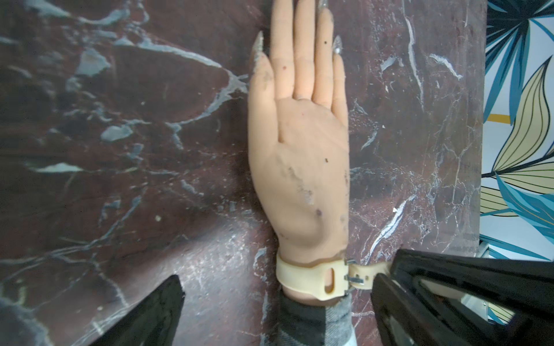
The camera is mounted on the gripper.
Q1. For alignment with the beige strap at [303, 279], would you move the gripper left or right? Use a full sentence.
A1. Compared with the jaws, the beige strap at [303, 279] is off to the right.

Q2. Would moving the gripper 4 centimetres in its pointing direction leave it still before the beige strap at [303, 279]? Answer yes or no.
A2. no

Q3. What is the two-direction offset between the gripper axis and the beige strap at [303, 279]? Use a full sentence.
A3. To center the beige strap at [303, 279] on the tool axis, the gripper moves 1.7 centimetres right and 2.0 centimetres down.

